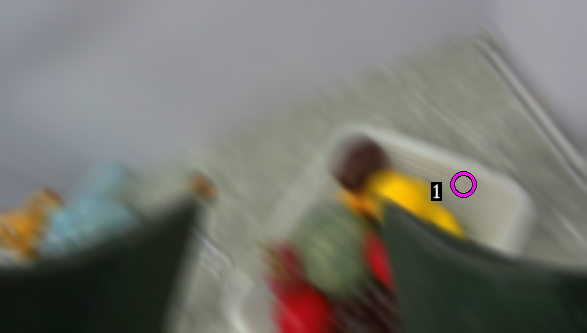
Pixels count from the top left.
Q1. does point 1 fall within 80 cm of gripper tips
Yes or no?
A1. Yes

